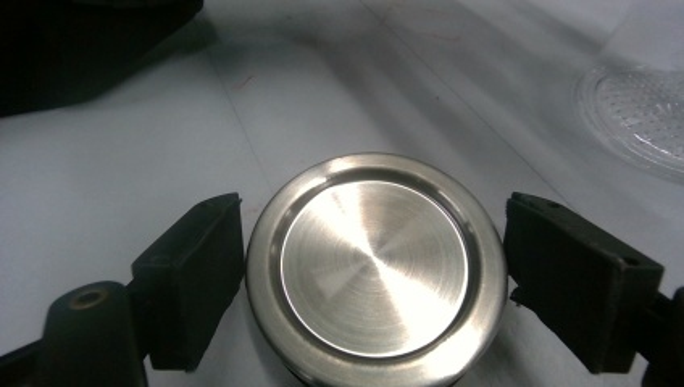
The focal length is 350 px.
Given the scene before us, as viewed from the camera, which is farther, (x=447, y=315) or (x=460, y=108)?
(x=460, y=108)

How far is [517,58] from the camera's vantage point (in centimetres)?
16.7

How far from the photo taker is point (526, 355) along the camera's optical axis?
9.8 centimetres

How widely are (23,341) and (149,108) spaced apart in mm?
101

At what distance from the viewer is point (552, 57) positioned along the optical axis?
6.56 inches

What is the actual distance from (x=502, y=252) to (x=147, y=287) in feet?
0.242

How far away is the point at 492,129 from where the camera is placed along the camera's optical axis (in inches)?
5.65

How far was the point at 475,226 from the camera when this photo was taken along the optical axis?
0.084m

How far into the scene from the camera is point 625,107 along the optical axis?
147 millimetres

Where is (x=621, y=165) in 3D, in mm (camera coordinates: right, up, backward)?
(105, 10, -131)

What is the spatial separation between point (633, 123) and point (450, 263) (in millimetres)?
120

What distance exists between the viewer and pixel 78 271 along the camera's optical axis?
0.119 metres

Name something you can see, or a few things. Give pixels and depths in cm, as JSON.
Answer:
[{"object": "round brushed-steel lid", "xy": [375, 268], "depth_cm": 8.2}]

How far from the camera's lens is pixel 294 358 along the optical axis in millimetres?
71

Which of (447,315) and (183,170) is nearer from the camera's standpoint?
(447,315)

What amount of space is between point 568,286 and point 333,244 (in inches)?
1.99

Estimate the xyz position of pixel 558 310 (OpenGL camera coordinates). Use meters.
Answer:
(0.045, -0.025, -0.073)

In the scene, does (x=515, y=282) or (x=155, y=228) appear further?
(x=155, y=228)
